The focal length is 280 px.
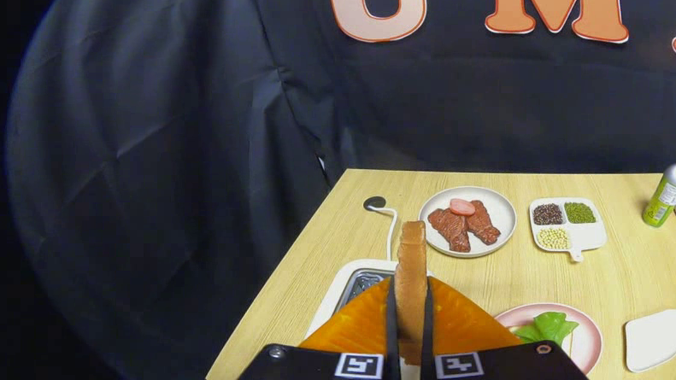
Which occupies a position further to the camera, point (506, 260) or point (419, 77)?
point (419, 77)

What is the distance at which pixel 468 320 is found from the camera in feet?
0.309

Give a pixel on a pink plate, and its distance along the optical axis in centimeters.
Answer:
[590,347], 21.2 centimeters

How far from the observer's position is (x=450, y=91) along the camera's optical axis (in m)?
0.652

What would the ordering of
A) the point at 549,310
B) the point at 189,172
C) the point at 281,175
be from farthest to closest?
the point at 281,175 > the point at 189,172 > the point at 549,310

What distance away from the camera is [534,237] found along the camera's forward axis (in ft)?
1.368

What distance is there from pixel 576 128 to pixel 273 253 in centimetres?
109.9

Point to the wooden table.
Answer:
[651, 266]

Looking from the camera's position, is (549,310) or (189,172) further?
(189,172)

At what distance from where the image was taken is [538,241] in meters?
0.409

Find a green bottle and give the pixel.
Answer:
(667,190)

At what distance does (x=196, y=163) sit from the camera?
74.0 centimetres

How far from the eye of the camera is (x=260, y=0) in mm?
673

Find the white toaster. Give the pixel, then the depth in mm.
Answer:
(356, 284), 312 mm

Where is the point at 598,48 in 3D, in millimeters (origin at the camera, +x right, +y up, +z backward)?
(573, 374, -346)

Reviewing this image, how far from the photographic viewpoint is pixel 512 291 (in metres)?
0.365

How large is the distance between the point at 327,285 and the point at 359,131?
0.614 m

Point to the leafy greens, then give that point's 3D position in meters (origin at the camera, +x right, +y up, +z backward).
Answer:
[547,327], at (0.247, -0.217, -0.243)

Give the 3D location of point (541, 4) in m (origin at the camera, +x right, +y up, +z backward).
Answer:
(0.417, 0.475, -0.360)

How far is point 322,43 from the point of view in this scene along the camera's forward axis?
0.762m

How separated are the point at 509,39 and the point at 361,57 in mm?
416

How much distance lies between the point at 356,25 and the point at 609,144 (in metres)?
0.812

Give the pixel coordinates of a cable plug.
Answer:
(375,204)
